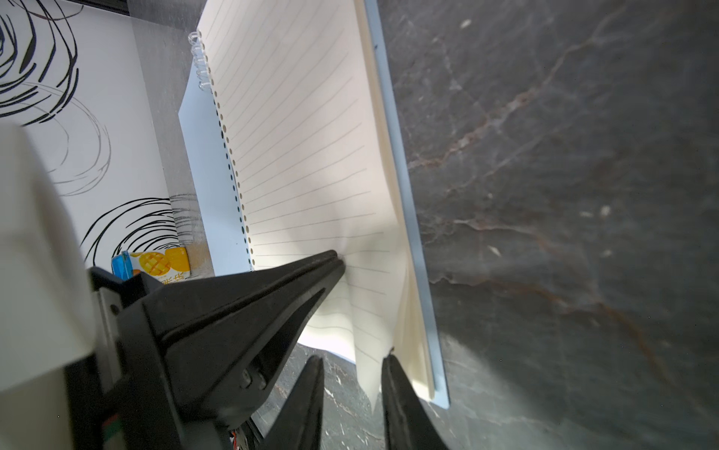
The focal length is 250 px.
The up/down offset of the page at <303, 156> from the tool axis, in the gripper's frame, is 0.06 m up.
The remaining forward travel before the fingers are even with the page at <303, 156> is 0.08 m.
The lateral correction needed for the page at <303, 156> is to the left.
